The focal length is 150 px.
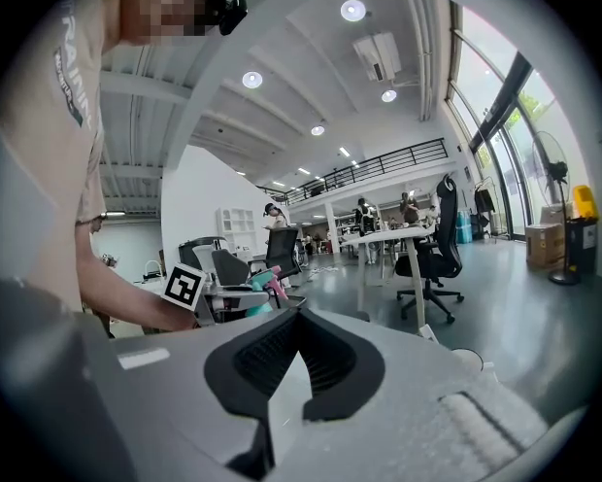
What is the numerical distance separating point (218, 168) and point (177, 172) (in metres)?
1.346

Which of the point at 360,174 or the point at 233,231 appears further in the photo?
the point at 360,174

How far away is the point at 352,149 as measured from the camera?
630.4 cm

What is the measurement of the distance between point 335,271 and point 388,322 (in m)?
2.078

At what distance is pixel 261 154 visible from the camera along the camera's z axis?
22.479ft

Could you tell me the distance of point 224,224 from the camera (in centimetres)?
326.6

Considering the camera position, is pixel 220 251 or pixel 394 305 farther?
pixel 394 305

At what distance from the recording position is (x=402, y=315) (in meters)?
1.013

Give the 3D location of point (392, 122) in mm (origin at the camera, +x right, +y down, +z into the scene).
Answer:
(3542, -4530, 4174)

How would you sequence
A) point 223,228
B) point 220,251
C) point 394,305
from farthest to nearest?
point 223,228 > point 394,305 > point 220,251

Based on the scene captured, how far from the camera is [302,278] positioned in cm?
302.2

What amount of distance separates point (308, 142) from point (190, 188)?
6058mm

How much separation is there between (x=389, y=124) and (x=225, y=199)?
642.2 centimetres

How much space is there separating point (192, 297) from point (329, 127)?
760.6cm

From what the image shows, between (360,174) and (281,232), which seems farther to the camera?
(360,174)

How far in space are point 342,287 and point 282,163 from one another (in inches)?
296.02

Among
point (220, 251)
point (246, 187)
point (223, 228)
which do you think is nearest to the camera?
point (220, 251)

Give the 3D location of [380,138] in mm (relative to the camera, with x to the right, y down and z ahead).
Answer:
(3116, -4016, 4654)

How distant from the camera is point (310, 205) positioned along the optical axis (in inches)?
252.54

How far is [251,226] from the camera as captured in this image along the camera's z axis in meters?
4.009

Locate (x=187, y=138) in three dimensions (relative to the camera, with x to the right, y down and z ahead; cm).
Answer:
(-143.0, -129.1, 134.5)

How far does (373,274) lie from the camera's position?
2386 mm

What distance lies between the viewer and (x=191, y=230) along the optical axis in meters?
2.371
